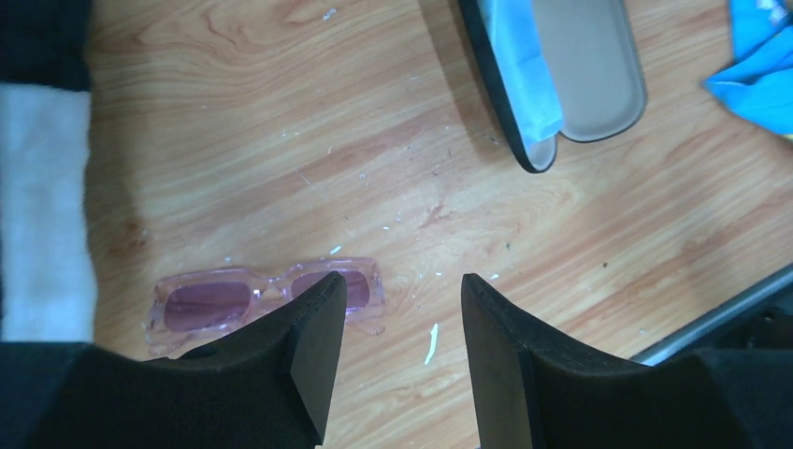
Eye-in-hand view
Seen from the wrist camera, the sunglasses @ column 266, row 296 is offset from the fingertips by 8.9 cm to the left.
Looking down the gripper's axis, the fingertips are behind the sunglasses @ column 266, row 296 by 5.0 cm.
